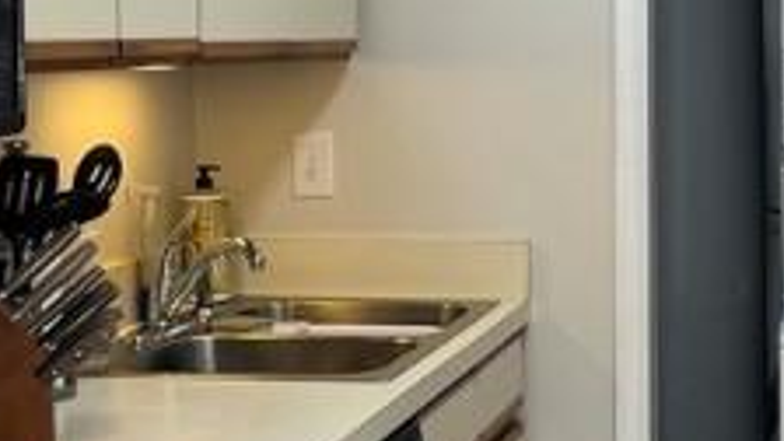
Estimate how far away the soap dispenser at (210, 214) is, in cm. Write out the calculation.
Opposite edges: (207, 163), (206, 254)
True span: about 16.6 cm
Apparent span = sqrt((207 - 206)^2 + (254 - 163)^2) = 91 px
Focal length: about 1780 px
Depth = focal length * true span / apparent span = 1780 * 16.6 / 91 = 324.7 cm
